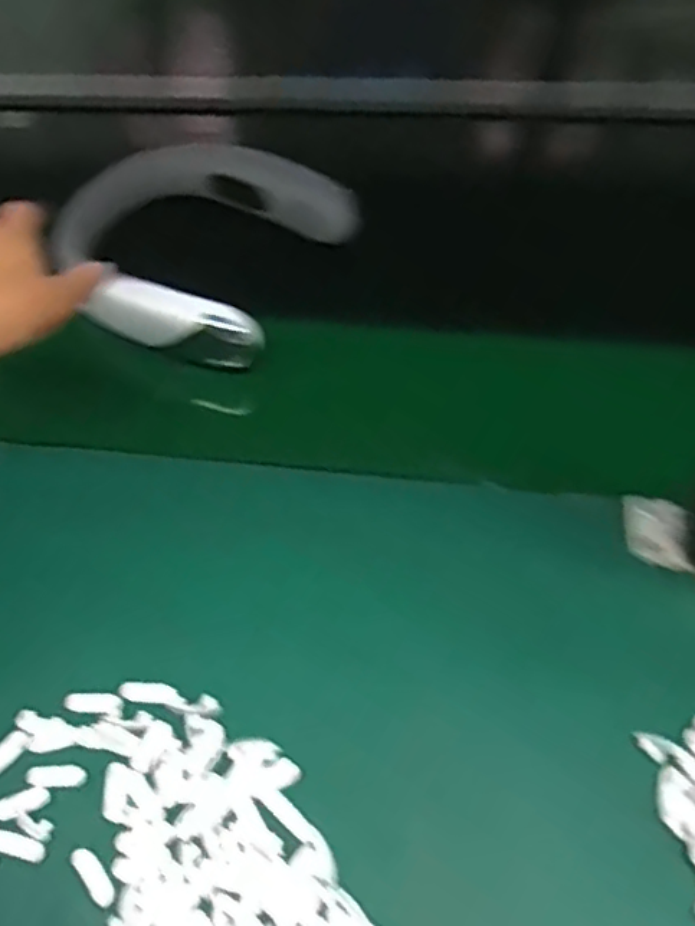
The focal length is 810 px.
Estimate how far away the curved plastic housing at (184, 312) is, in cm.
62.1
